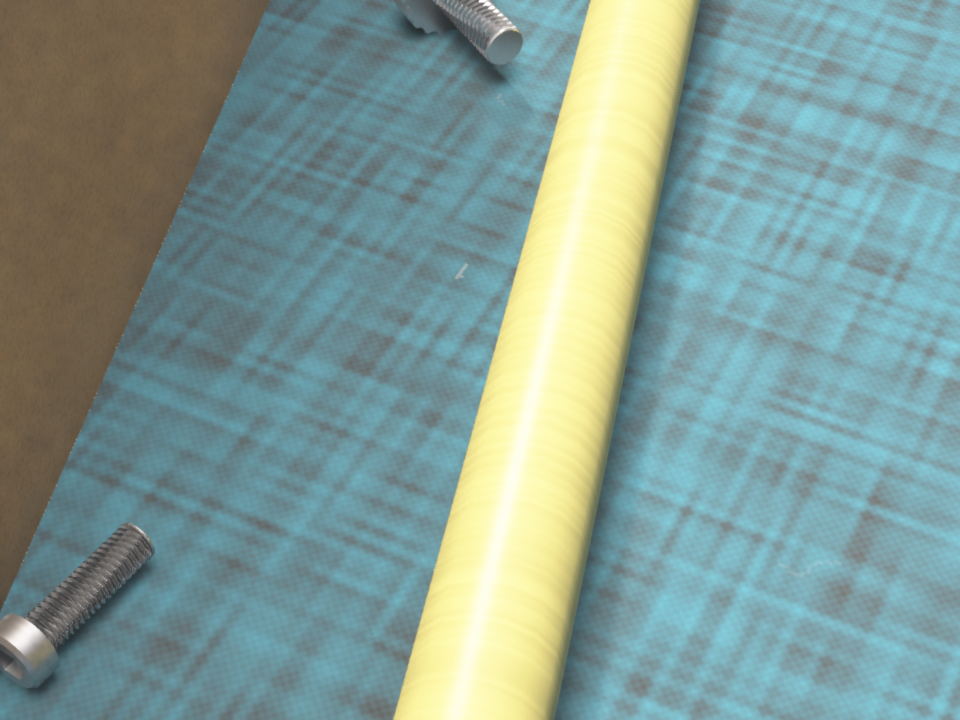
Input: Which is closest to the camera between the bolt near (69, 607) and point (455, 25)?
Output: The bolt near (69, 607).
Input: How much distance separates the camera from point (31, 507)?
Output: About 325 millimeters.
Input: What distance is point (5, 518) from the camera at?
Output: About 313 millimeters.
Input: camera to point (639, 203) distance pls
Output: About 361 millimeters.
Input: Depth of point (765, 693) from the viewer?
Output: About 306 millimeters.
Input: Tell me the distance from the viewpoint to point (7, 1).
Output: About 286 millimeters.
